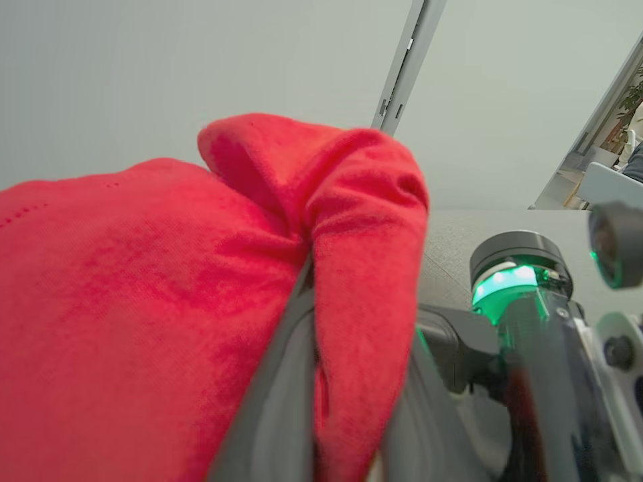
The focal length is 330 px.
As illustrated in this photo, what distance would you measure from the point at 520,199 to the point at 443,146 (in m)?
0.62

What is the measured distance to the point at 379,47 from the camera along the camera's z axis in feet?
2.17

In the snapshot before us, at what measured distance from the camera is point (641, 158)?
7.029 feet

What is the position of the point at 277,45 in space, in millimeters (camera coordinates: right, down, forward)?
(-77, -349, 573)

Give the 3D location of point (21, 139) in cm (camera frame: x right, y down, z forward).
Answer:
(-45.5, -15.4, 49.3)

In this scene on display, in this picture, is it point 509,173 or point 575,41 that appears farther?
point 509,173

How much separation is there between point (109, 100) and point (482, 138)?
3.149 ft

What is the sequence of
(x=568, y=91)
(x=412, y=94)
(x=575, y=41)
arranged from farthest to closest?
1. (x=568, y=91)
2. (x=575, y=41)
3. (x=412, y=94)

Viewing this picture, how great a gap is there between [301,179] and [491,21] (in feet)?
3.03

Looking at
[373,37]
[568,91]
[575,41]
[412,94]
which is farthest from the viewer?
[568,91]

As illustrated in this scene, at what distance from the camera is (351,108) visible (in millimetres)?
719

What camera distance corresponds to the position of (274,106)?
0.64m

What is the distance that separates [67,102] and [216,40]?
0.25m

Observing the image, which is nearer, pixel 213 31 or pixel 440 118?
pixel 213 31

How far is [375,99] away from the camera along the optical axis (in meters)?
0.73

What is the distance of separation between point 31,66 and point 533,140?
1338mm

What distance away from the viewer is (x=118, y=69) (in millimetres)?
495

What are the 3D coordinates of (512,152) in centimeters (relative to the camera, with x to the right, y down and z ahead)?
(66.3, -30.8, 109.5)

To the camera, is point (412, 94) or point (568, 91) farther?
point (568, 91)

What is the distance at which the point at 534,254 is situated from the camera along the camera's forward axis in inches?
5.22

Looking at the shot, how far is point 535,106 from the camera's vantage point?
100.2 centimetres

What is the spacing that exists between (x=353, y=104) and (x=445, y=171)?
0.43 m

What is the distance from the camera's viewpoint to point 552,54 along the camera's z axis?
89.6cm
